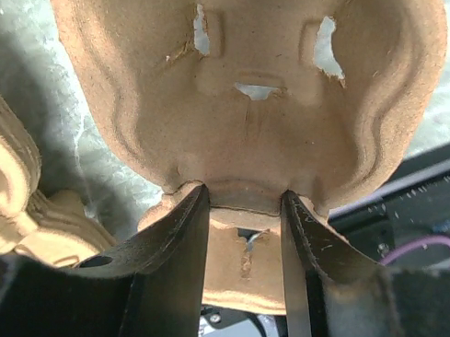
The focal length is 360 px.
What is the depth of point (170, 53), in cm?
12.9
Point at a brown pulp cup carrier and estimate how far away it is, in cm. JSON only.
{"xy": [325, 138], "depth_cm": 14.1}
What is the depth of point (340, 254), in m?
0.081
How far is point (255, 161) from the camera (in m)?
0.149
